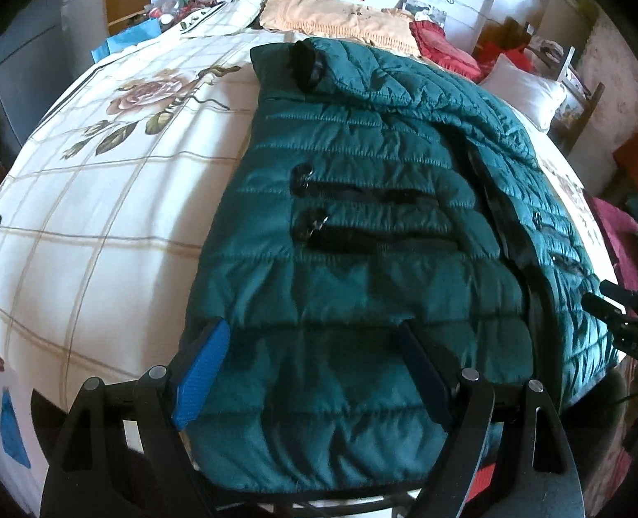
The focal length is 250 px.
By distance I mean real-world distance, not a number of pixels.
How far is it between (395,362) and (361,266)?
0.055 metres

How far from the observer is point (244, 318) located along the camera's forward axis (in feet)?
0.385

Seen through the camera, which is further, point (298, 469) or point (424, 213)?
point (424, 213)

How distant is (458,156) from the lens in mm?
225

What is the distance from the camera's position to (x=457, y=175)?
198mm

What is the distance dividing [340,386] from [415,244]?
9.6 centimetres

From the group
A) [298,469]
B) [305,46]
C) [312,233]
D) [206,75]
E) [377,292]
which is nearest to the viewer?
[298,469]

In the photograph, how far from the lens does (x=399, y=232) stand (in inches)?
6.25

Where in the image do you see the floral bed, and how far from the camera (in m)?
(110, 220), 0.164 m

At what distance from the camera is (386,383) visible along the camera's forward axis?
107 millimetres

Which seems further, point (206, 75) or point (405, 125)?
point (206, 75)

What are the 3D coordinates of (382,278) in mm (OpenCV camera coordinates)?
(34, 11, 134)

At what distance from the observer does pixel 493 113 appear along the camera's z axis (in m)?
0.260

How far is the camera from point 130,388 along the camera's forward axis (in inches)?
2.38

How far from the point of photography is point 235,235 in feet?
0.464

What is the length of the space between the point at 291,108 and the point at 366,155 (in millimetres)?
93

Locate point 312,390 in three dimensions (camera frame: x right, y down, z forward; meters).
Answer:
(-0.003, 0.059, 0.104)

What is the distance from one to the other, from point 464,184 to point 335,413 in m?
0.204
